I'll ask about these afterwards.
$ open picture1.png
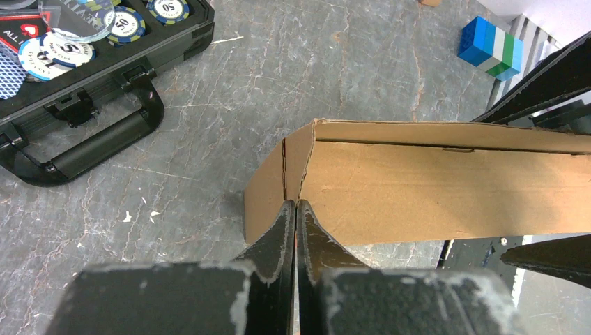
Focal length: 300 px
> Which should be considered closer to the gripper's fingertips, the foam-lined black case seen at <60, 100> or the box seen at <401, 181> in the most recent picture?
the box
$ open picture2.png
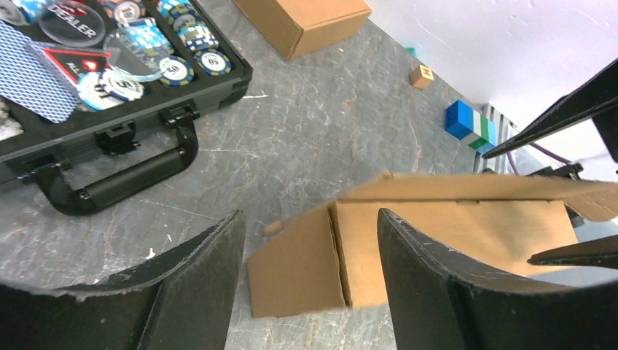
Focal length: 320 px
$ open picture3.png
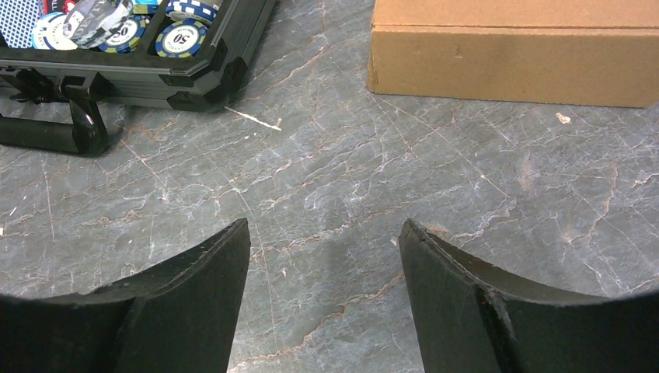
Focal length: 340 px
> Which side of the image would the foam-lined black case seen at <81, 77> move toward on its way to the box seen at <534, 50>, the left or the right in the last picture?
right
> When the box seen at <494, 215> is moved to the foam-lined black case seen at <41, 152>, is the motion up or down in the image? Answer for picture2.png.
up
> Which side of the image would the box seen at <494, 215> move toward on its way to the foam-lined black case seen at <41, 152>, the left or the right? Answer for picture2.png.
left
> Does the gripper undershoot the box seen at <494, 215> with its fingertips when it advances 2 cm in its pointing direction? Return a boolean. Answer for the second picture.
true
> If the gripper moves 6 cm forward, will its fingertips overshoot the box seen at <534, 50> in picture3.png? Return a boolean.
false
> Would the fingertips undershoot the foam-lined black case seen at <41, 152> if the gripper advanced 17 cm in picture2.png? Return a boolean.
false
